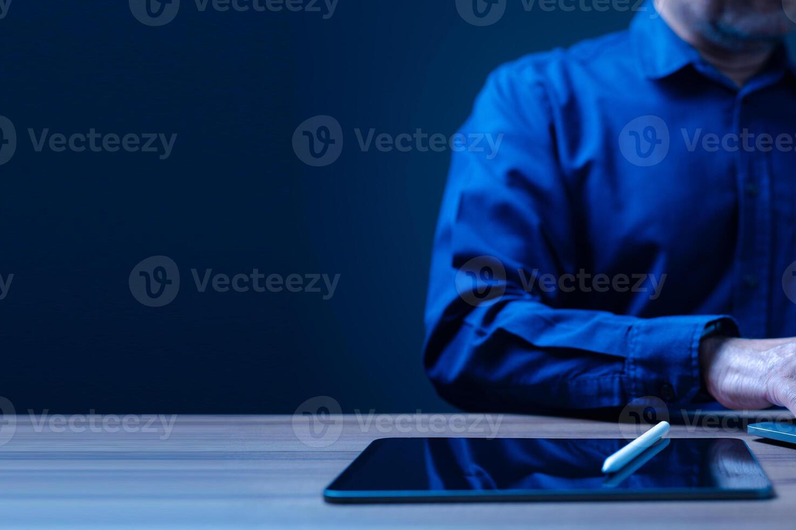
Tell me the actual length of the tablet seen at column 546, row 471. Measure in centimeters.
26.1 cm
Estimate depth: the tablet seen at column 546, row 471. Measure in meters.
0.629 m
